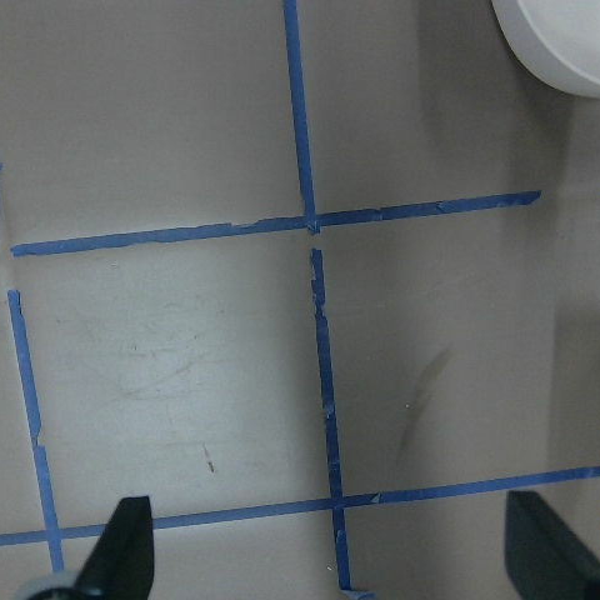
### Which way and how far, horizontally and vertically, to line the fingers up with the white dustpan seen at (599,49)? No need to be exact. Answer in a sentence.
Shift it 231 mm to the right and 218 mm up.

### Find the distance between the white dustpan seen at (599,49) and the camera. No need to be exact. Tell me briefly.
About 444 mm.

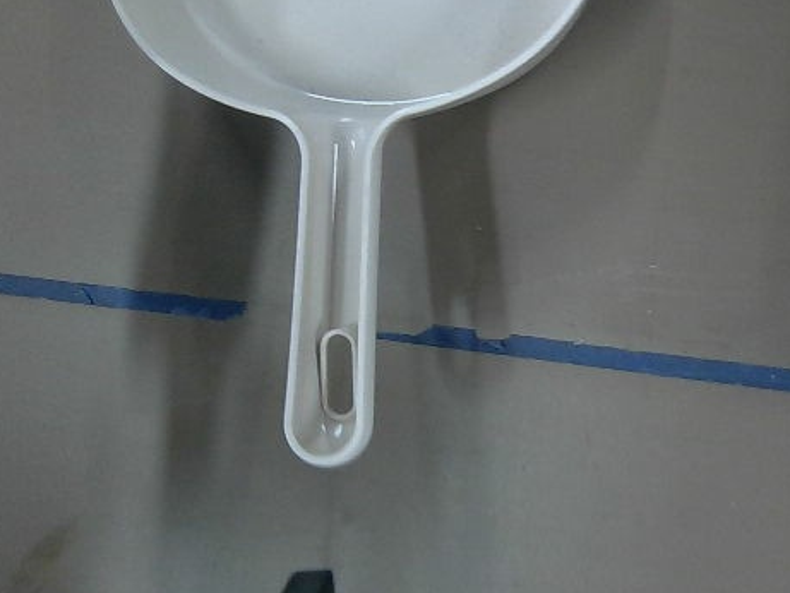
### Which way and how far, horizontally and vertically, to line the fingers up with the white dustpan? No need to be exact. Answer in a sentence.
Shift it 90 mm to the left and 162 mm up.

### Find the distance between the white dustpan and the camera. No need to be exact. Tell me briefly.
About 356 mm.

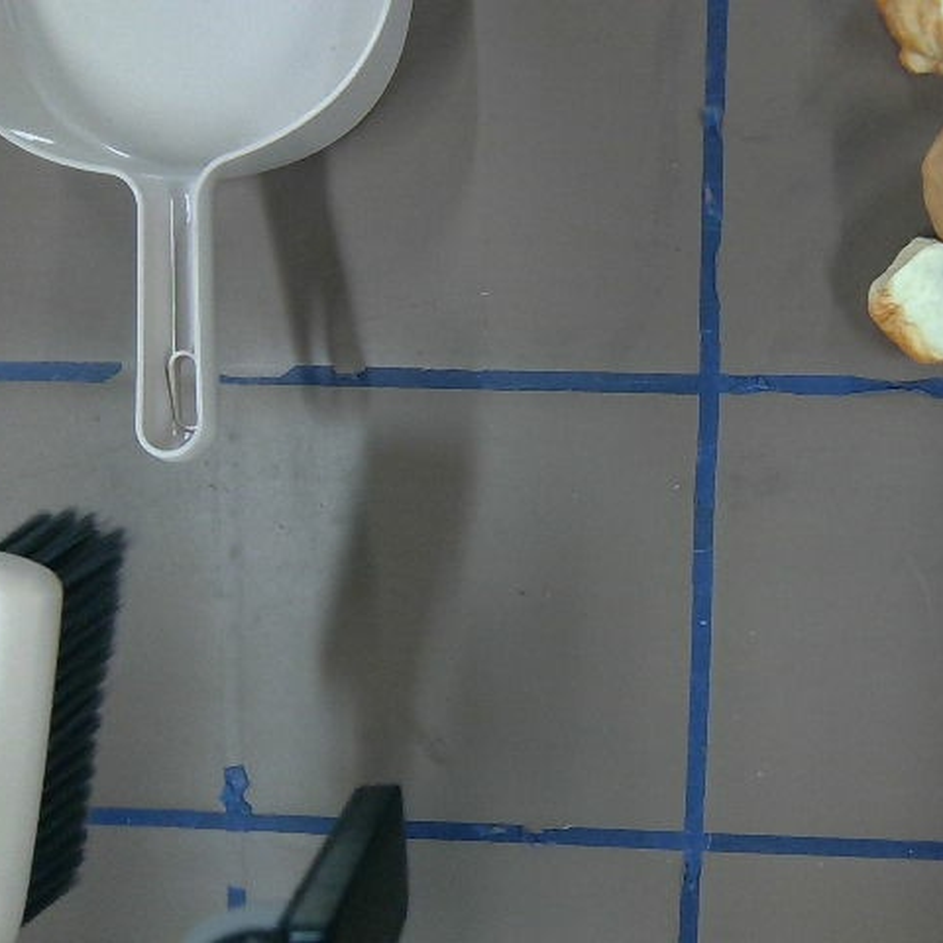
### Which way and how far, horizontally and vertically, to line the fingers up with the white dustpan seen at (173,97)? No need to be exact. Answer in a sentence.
Shift it 228 mm to the left and 210 mm up.

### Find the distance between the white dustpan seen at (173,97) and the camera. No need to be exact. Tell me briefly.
About 453 mm.

